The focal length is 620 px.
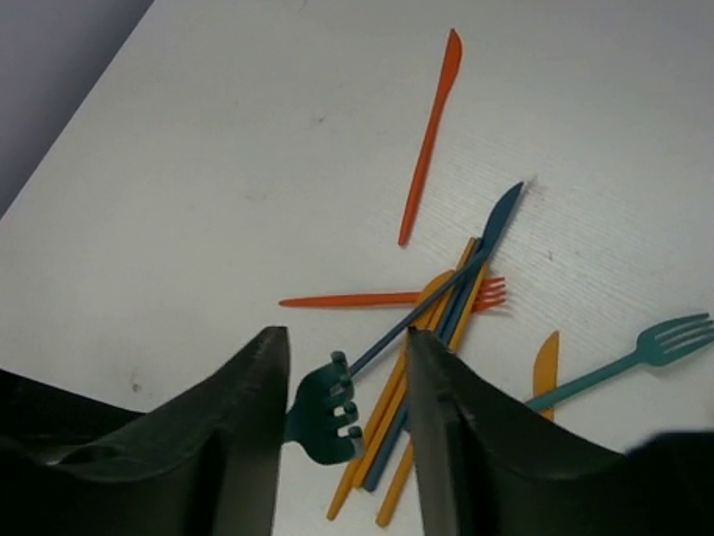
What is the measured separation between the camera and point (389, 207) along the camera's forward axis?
1.557 ft

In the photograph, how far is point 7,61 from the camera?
24.44 inches

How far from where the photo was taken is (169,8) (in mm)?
652

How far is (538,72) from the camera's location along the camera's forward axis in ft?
1.508

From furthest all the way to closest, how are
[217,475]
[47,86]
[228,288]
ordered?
1. [47,86]
2. [228,288]
3. [217,475]

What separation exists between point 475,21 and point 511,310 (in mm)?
241

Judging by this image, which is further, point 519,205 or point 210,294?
point 210,294

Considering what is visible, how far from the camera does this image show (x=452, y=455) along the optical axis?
0.079m

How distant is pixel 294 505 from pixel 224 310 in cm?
16.4

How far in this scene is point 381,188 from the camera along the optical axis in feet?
1.581

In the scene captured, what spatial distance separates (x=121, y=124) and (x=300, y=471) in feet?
1.321

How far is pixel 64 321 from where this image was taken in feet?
1.880

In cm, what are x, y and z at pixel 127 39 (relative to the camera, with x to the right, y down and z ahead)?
(-25.3, -25.1, 66.5)

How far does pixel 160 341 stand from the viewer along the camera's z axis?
0.522 meters

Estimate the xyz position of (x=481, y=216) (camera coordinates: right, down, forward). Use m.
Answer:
(0.089, -0.037, 0.443)

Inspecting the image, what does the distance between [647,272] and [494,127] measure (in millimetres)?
152

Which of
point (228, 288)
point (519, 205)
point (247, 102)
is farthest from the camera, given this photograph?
point (247, 102)

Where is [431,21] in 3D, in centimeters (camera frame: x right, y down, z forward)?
(6.3, -20.7, 51.1)

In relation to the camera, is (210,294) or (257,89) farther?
(257,89)

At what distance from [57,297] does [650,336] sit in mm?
514

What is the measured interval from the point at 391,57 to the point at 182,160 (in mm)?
217

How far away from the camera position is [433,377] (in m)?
0.108

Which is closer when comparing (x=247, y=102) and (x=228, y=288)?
(x=228, y=288)
